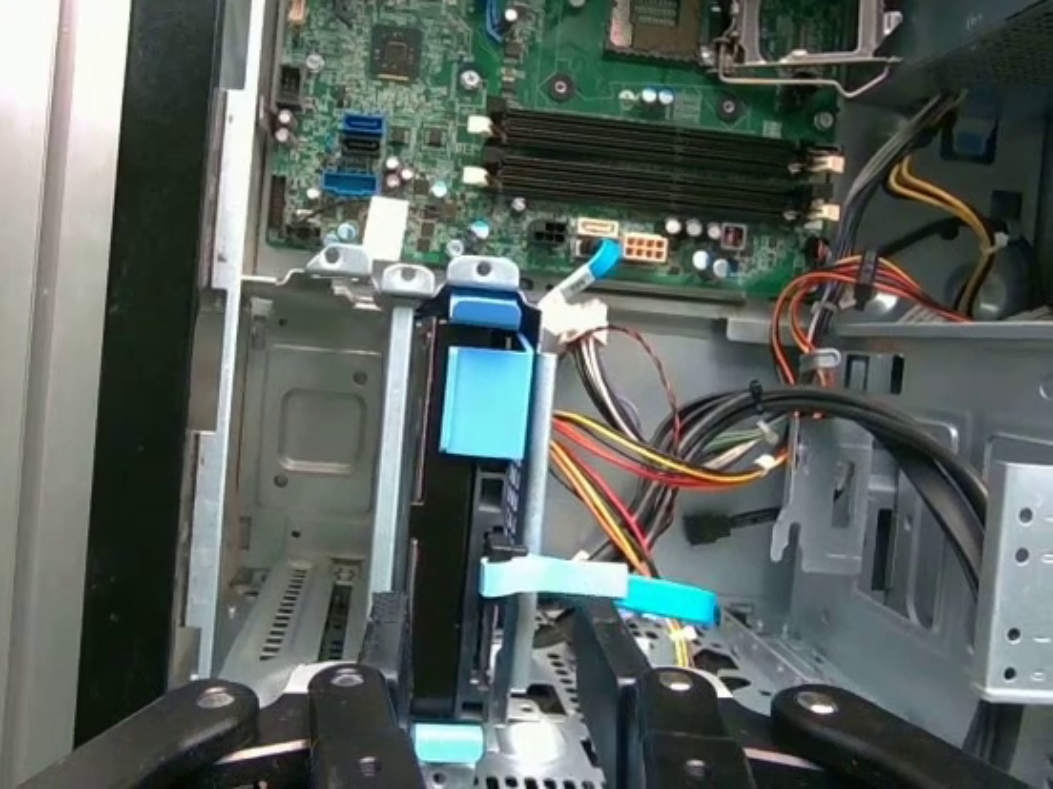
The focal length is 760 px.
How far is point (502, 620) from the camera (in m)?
0.190
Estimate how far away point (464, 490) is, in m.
0.185
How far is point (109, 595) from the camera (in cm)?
15.9
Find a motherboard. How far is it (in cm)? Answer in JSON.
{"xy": [504, 84], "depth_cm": 31.8}
